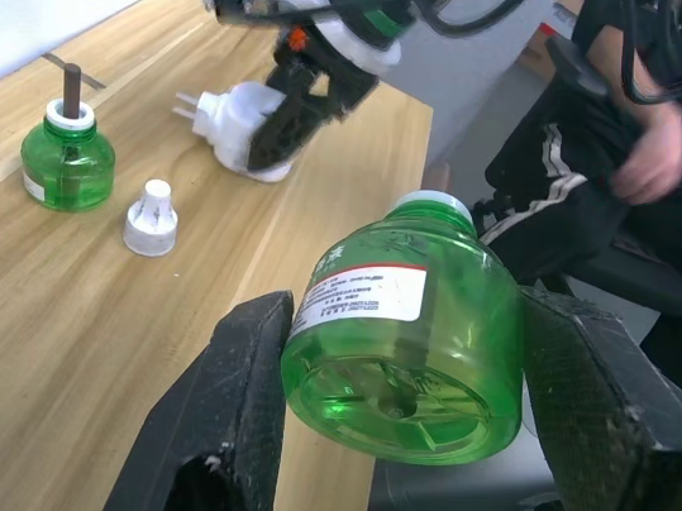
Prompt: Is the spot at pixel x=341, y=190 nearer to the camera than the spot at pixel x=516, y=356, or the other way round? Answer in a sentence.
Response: The closer one is the spot at pixel x=516, y=356.

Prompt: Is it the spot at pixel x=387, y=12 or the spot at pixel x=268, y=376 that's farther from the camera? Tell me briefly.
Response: Farther: the spot at pixel x=387, y=12

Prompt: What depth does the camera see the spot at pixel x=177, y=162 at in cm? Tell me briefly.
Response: Maybe 34.0 centimetres.

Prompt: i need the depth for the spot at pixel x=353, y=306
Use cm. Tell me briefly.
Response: Depth: 8.4 centimetres.

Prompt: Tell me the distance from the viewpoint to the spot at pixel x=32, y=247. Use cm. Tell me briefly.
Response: Maybe 26.6 centimetres.

